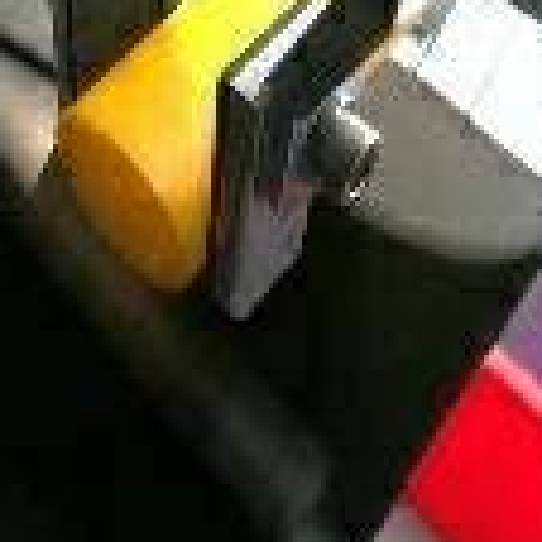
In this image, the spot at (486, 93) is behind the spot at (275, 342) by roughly 80 inches.
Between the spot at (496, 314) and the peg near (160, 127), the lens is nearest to the peg near (160, 127).
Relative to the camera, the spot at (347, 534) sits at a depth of 7 inches.
